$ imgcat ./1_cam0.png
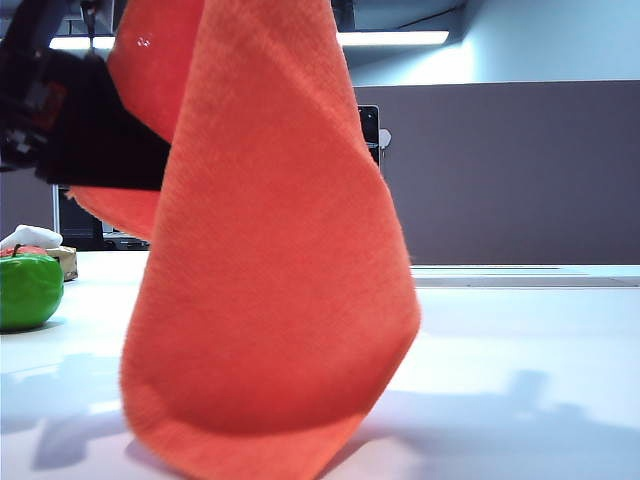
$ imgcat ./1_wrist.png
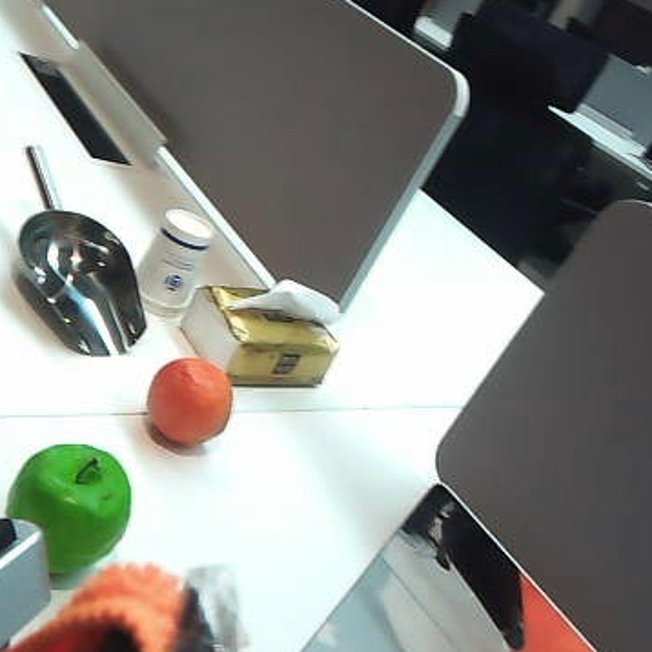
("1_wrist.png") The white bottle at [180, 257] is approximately 55 millimeters in width.
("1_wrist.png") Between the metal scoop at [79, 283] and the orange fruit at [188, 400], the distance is 201 millimeters.
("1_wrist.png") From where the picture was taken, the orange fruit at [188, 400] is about 678 millimeters away.
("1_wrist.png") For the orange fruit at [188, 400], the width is 72 millimeters.
